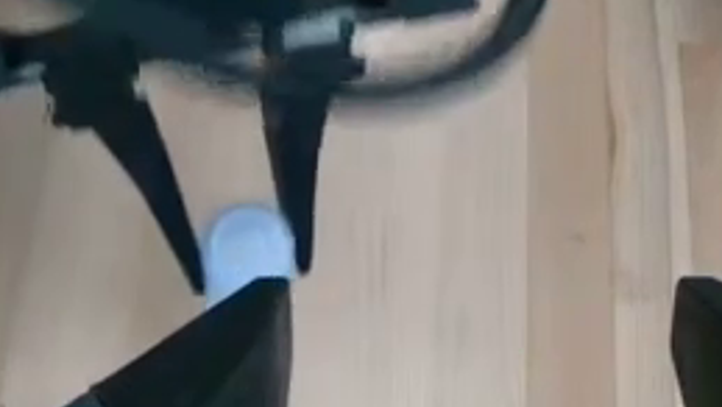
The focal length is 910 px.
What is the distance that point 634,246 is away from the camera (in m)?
0.472

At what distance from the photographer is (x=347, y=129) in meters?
0.455

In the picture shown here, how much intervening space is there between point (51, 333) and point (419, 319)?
0.547 ft

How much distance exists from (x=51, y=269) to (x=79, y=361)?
0.043 meters

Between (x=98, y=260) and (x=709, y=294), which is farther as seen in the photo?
(x=98, y=260)

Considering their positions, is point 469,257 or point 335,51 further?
point 469,257

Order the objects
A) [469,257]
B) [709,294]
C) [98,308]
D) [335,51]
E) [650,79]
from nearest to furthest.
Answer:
[709,294]
[335,51]
[98,308]
[469,257]
[650,79]

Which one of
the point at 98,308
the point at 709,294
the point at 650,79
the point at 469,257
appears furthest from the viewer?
the point at 650,79

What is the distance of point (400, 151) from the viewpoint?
0.458 meters

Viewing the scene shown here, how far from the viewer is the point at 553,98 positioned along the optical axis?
49.0 cm

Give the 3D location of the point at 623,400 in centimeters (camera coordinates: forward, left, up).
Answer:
(44.4, -13.1, -9.8)

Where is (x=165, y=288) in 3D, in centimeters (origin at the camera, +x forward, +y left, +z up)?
(40.9, 8.8, -3.8)

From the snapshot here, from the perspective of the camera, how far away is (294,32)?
28.6 cm

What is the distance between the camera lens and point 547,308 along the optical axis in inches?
17.71

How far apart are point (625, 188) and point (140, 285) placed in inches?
10.19

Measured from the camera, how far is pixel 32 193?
409 mm

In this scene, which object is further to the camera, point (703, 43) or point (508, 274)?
point (703, 43)

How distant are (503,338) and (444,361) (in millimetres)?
33

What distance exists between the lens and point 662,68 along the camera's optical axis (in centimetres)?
51.4

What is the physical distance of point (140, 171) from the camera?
0.287m

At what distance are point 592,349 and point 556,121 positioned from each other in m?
0.125

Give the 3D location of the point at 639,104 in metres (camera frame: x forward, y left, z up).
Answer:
(0.503, -0.159, 0.057)

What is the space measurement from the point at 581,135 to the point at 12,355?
0.305 metres
